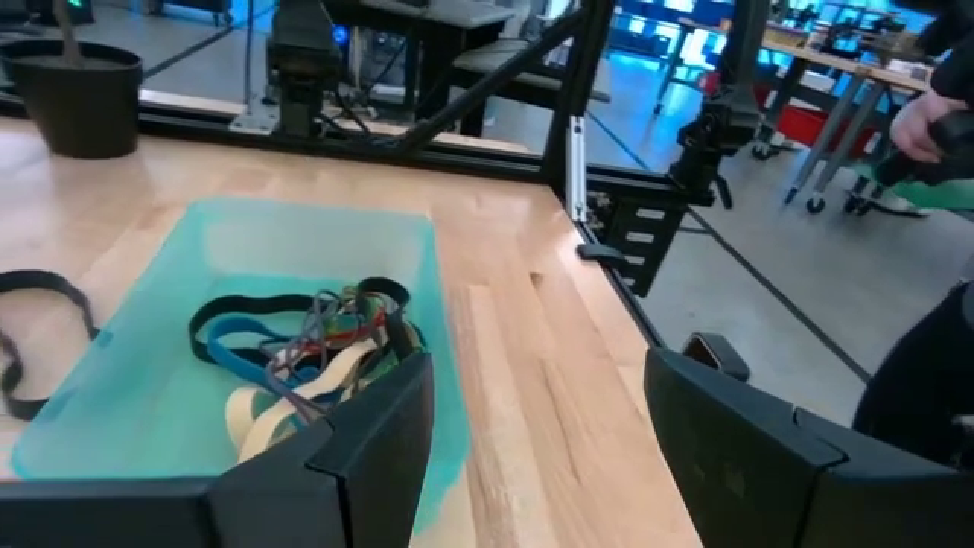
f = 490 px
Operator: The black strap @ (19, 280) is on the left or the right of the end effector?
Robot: left
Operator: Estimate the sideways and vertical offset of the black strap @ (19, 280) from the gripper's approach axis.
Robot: 35.6 centimeters to the left / 6.7 centimeters down
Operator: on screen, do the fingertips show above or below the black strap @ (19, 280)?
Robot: below
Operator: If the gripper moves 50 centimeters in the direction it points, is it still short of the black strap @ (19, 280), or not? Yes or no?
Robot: no
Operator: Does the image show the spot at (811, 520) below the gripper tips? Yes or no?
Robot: yes
